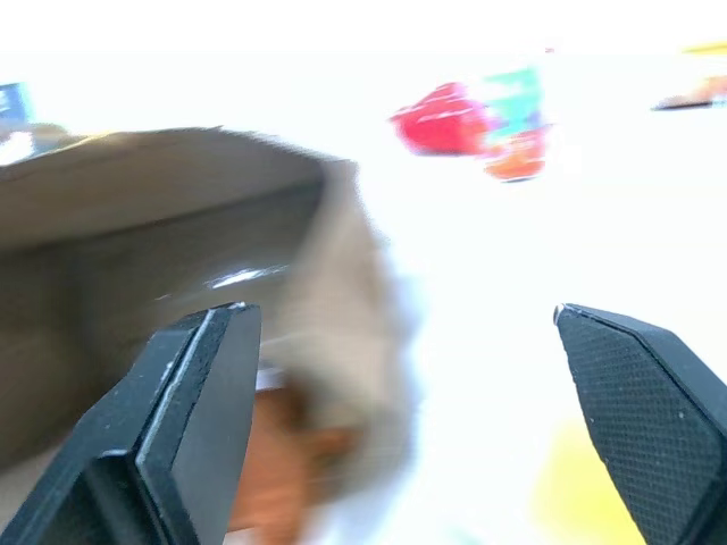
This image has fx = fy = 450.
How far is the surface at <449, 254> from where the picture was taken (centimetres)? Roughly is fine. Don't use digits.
Thirty centimetres.
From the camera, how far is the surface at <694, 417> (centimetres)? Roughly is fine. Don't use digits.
Six centimetres.
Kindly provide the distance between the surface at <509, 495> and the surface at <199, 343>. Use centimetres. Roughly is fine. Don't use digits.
Fifteen centimetres.
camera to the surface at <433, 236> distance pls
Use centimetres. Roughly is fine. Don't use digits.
Thirty-three centimetres.
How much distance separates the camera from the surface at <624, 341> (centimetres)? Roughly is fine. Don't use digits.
Eight centimetres.
